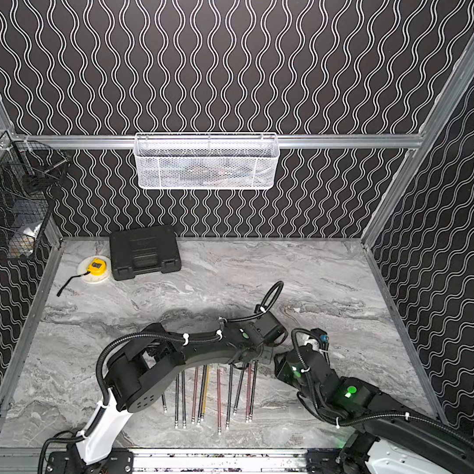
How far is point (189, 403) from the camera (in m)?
0.856
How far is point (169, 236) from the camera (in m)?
1.176
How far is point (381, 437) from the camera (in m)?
0.555
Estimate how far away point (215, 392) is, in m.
0.873
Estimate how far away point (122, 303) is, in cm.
105.1
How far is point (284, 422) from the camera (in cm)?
82.6
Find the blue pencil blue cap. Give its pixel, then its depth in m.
(231, 378), 0.897 m
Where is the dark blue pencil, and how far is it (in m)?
(202, 386), 0.879 m
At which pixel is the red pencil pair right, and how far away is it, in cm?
(250, 370), 91.2 cm
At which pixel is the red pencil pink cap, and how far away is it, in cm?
(196, 370), 91.0 cm
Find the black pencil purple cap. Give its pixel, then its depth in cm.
(253, 367), 91.7 cm
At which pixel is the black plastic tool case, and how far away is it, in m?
(133, 251), 1.118 m
